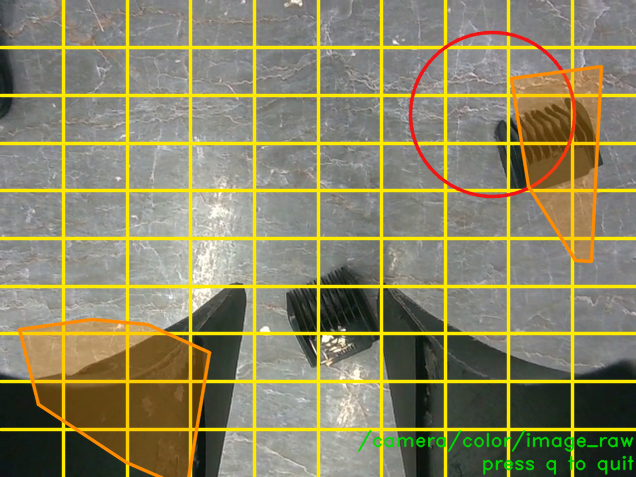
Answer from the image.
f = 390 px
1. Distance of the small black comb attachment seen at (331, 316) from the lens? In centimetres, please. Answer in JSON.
{"estimate_cm": 23.5}
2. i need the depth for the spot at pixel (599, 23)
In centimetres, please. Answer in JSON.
{"estimate_cm": 21.8}
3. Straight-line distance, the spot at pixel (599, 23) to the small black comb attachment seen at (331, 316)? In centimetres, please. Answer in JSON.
{"estimate_cm": 22.7}
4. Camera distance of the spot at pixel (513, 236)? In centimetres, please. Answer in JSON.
{"estimate_cm": 23.2}
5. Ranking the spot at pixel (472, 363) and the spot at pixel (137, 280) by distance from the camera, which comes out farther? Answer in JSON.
{"estimate": "spot at pixel (137, 280)"}
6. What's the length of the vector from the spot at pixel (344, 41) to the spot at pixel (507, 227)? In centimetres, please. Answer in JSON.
{"estimate_cm": 14.8}
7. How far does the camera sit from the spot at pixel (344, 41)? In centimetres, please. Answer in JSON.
{"estimate_cm": 23.0}
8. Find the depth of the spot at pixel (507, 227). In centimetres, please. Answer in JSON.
{"estimate_cm": 23.2}
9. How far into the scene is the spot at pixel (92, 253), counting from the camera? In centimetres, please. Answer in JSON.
{"estimate_cm": 25.5}
